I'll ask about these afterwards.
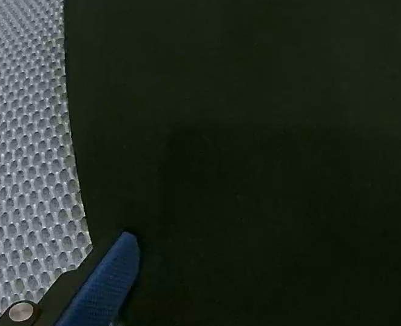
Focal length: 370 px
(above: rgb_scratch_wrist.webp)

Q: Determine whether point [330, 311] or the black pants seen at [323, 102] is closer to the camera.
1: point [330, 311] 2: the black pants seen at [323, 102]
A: 1
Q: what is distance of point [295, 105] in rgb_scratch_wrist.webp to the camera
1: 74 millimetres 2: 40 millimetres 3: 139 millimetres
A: 3
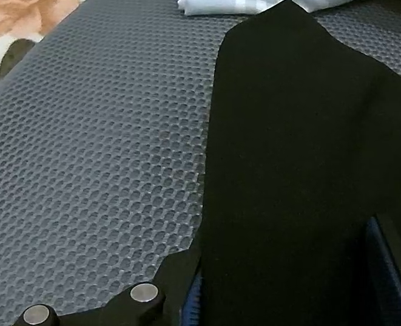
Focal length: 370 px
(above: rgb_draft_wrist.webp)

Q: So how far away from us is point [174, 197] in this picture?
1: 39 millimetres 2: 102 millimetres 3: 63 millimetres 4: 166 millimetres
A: 4
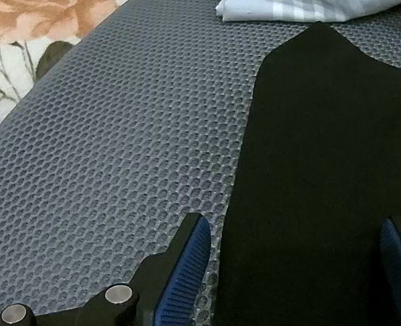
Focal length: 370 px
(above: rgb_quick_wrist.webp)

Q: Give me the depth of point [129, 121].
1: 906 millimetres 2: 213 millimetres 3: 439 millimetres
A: 2
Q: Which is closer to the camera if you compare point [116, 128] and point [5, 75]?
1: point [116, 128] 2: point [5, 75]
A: 1
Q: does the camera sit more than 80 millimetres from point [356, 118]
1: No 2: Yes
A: 2
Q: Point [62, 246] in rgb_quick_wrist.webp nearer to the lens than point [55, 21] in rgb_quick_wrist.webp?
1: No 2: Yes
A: 2
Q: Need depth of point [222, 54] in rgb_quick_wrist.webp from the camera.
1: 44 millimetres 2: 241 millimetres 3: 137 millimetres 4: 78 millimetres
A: 2
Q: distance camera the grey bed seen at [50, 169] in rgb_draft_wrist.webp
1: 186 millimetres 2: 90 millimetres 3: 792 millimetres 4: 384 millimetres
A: 1
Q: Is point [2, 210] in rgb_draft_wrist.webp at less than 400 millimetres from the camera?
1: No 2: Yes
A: 2
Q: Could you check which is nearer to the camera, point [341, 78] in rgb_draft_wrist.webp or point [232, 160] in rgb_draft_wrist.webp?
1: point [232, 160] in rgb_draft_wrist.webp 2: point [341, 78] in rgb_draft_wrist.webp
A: 1
